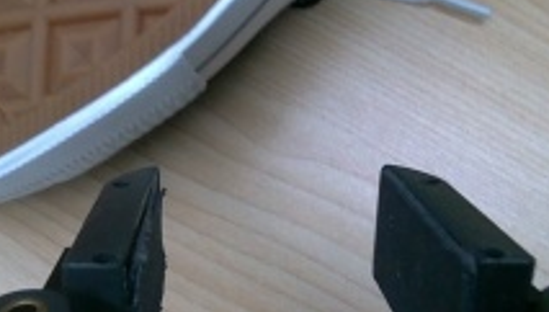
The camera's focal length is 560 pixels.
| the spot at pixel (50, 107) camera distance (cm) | 13 |
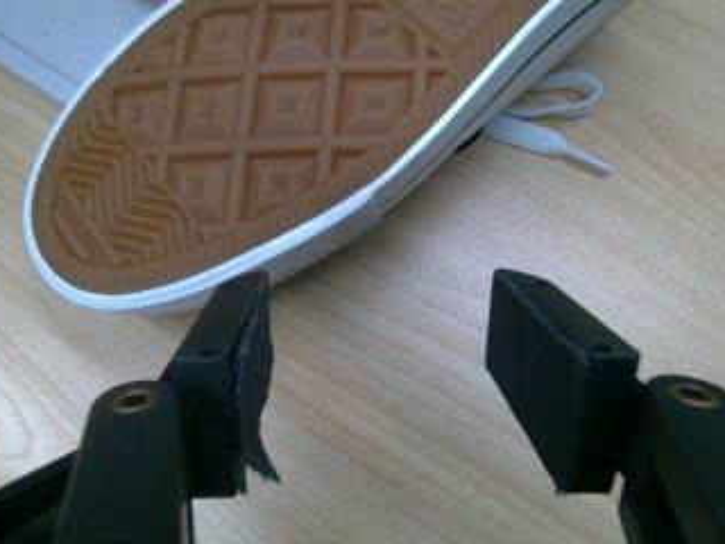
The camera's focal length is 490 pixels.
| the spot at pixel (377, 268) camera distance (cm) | 18 |
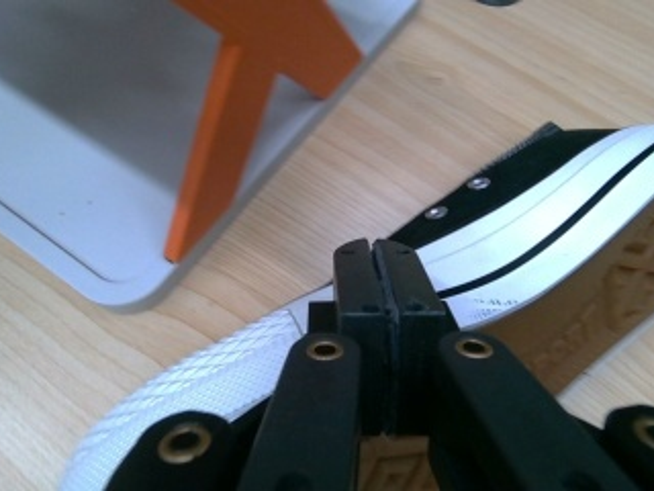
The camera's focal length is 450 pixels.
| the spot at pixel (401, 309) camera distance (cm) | 8 |
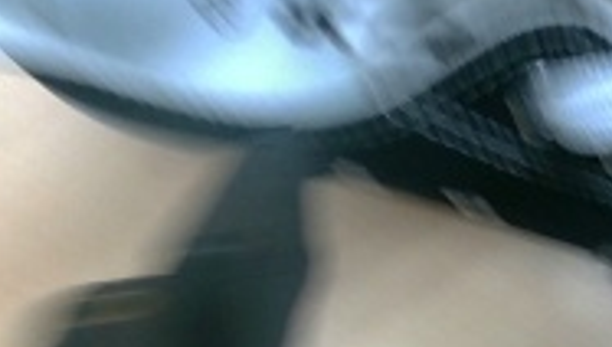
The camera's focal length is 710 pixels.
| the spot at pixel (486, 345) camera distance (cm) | 16 |
